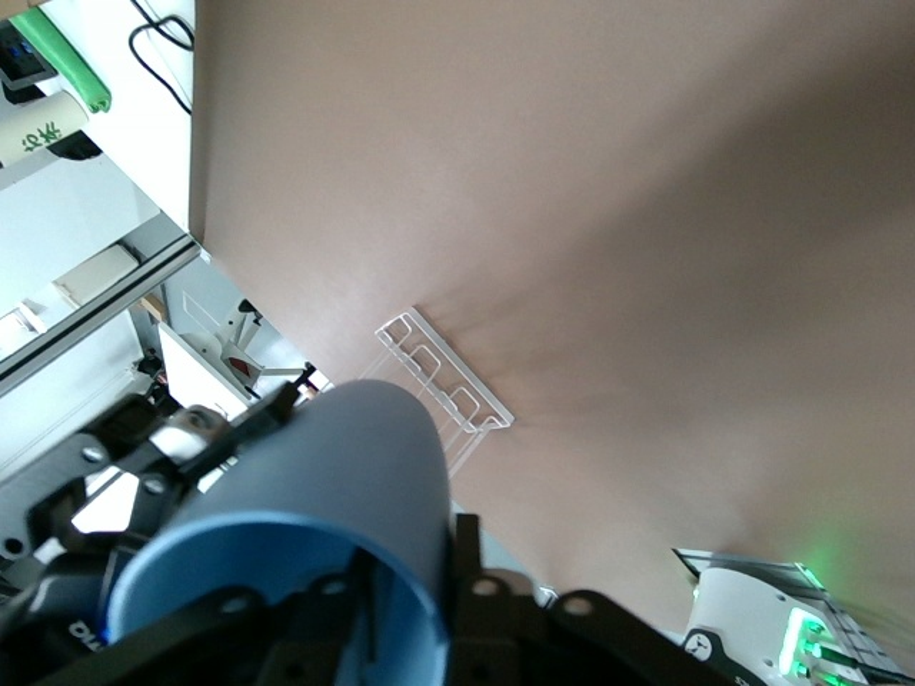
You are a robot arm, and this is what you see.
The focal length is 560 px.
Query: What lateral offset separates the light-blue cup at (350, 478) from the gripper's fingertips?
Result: 0.016 meters left.
